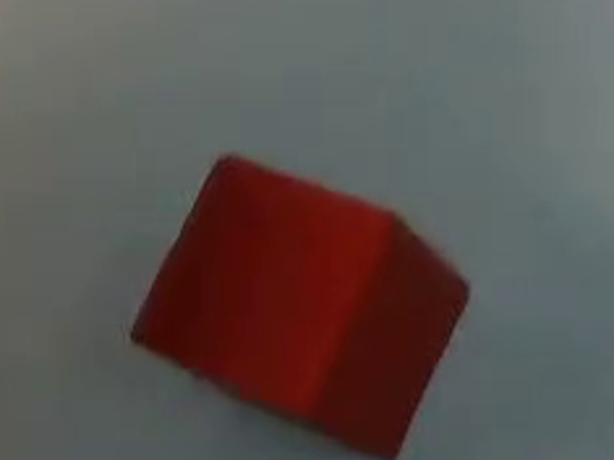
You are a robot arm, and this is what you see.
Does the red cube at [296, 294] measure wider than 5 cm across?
yes
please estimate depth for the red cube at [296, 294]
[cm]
34.0
